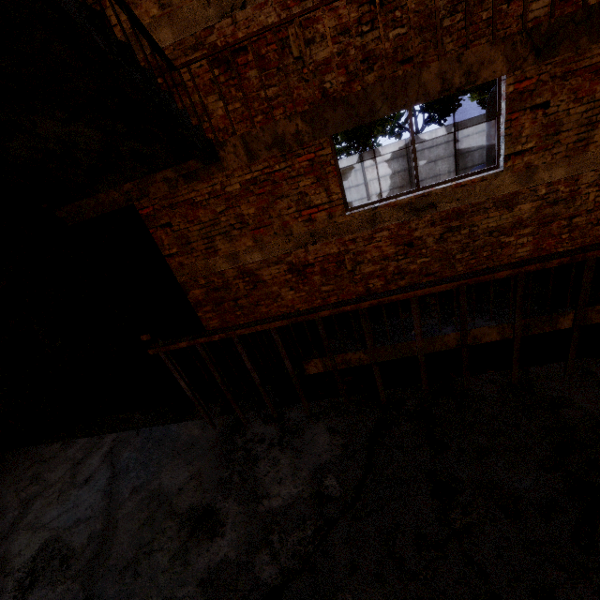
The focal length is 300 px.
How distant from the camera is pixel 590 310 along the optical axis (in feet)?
14.2

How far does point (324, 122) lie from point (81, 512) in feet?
13.2

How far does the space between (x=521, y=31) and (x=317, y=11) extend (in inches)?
102

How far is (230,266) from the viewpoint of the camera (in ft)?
20.0

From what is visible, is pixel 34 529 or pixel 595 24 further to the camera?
pixel 595 24

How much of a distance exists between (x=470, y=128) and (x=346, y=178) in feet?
25.6

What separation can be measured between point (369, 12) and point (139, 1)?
315 cm

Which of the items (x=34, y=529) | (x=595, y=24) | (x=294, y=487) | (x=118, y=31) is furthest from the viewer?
(x=118, y=31)

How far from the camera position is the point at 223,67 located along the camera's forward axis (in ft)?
14.5

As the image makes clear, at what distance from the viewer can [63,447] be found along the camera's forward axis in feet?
8.42

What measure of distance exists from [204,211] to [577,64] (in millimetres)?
6009

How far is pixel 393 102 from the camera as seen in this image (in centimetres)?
320

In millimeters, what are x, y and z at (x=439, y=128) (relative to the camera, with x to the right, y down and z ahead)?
(8563, -10524, 18453)

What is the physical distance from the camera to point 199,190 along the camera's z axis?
5367 millimetres

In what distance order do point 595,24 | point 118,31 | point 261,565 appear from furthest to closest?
1. point 118,31
2. point 595,24
3. point 261,565

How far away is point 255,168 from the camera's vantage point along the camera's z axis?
5.11m

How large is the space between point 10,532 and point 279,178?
16.7ft

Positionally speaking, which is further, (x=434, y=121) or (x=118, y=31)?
(x=434, y=121)

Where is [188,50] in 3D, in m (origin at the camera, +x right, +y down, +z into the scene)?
(-1.61, -3.62, 4.34)

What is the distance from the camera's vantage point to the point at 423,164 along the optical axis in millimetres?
19531

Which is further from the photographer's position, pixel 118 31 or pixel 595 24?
pixel 118 31

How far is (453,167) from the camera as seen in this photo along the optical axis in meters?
19.5

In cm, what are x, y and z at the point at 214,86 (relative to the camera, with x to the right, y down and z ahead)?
(-130, -324, 455)
